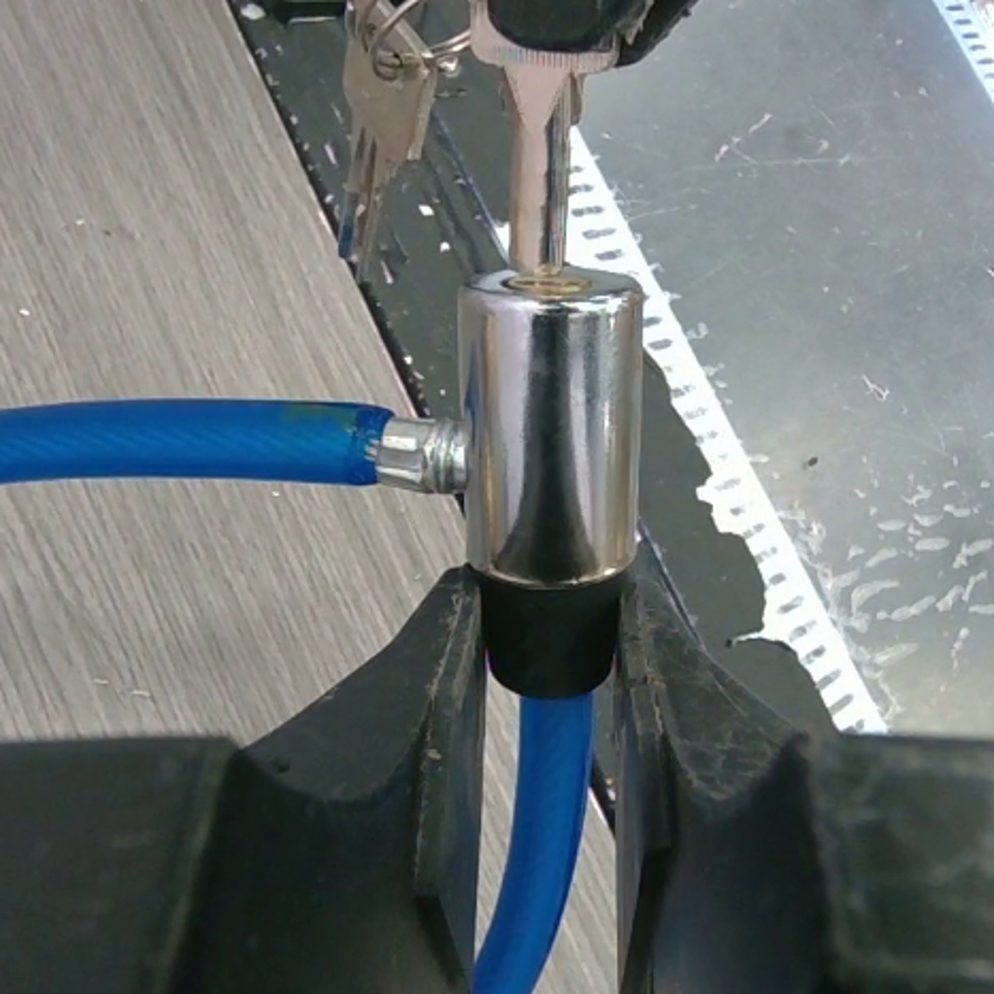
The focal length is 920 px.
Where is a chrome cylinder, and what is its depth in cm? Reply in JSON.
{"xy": [552, 324], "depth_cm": 11.1}
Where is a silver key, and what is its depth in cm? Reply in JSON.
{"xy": [390, 77], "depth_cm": 11.4}
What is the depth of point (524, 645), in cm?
12.8
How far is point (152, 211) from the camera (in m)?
0.31
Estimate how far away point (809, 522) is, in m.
0.39
